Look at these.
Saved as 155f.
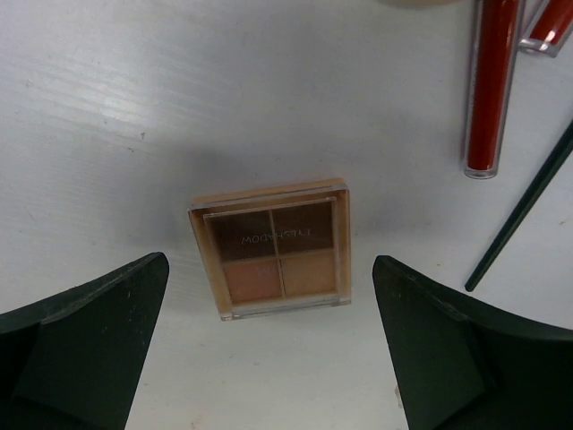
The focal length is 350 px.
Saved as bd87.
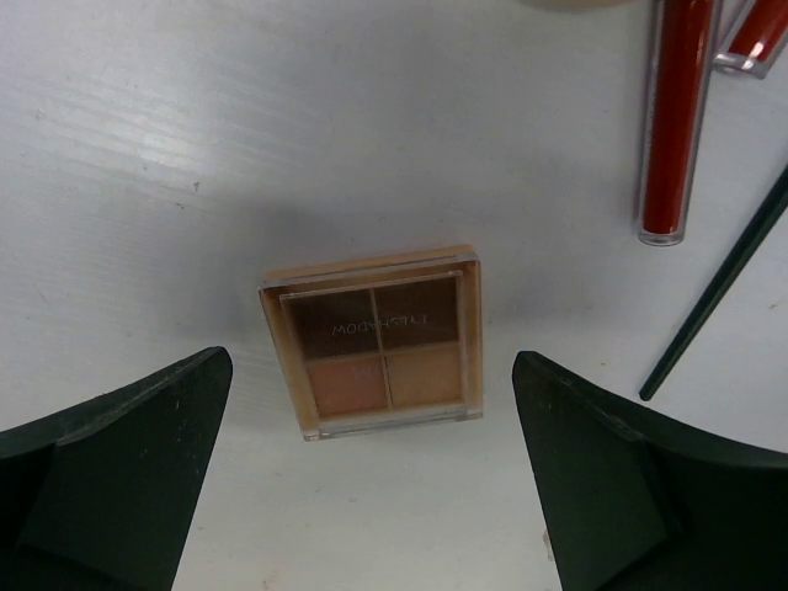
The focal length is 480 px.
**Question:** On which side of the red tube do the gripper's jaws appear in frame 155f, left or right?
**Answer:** Left.

